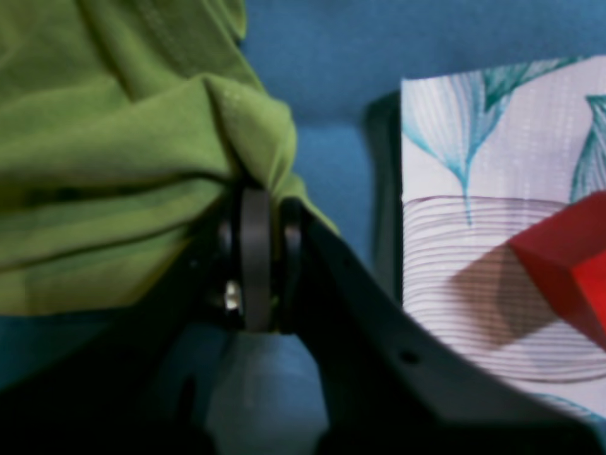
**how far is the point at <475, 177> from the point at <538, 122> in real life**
2.4 cm

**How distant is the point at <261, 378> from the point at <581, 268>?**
10.6 cm

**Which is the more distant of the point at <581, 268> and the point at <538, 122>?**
The point at <538, 122>

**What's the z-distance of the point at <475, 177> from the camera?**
11.7 cm

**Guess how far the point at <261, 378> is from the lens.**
13.3 cm

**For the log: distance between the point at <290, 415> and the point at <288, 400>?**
0.7 cm

